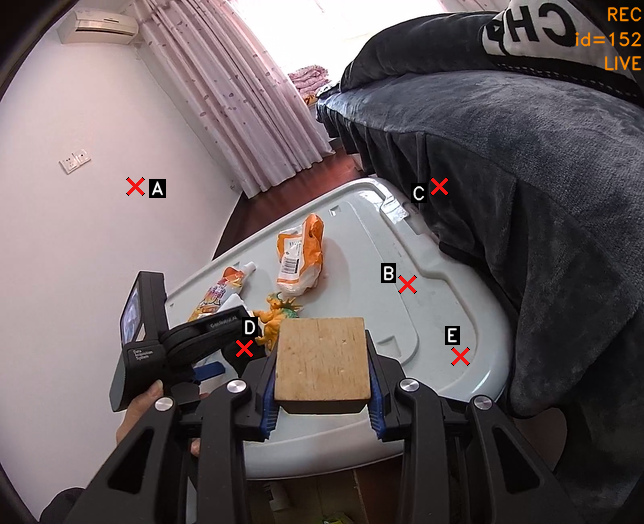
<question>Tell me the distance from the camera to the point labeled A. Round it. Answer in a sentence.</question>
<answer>Seen from the camera, the point labeled A lies at a depth of 86 centimeters.</answer>
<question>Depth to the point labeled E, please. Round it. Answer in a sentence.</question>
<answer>The distance from the camera to the point labeled E is 18 centimeters.</answer>
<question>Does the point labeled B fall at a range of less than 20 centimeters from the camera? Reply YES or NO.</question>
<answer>NO.</answer>
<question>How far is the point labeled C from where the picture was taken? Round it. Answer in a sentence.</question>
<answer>The estimated depth of the point labeled C from the camera is 22 centimeters.</answer>
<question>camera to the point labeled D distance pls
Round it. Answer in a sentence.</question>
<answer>Measured from the camera, the point labeled D is 24 centimeters away.</answer>
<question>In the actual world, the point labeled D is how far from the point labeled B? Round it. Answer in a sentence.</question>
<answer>Measured point to point, the point labeled D and the point labeled B are 18 centimeters apart.</answer>
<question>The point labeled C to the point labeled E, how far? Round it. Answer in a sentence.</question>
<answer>Taking depth into account, the point labeled C and the point labeled E are 16 centimeters apart.</answer>
